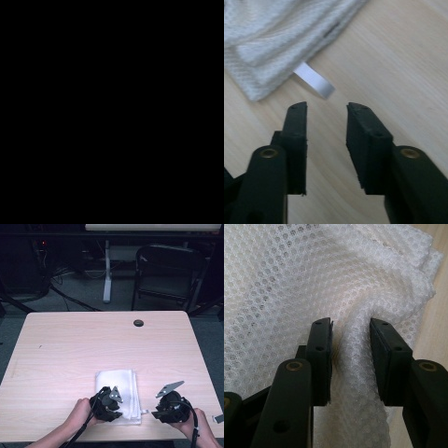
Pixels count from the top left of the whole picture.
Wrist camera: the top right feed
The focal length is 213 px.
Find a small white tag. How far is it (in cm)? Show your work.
Pixel: (313, 80)
Opposite edges: (298, 66), (330, 95)
Size in pixels = √((330 - 298)² + (95 - 66)²) = 43 px
Real size ≈ 3.1 cm
Depth = focal length × real size / size in pixels = 213 × 3.1 / 43 = 15.4 cm
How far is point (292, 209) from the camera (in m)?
0.141
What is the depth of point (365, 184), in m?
0.078
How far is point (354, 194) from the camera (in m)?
0.140
